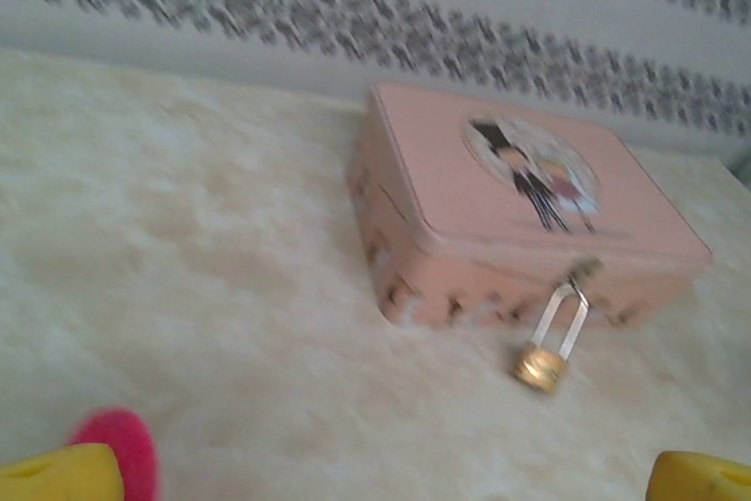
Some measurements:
In a pixel editor, which arrow, left or right, would you hold to drag a marker placed on the brass padlock over to the pink plush toy? Format: JSON
Answer:
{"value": "left"}
Does the pink plush toy sit sideways between the brass padlock and the image's right edge? Format: JSON
Answer:
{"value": "no"}
Suppose we store range-from-camera for the brass padlock and the pink plush toy. Which gets the maximum of the two ranges, the brass padlock or the pink plush toy? Format: JSON
Answer:
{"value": "the brass padlock"}
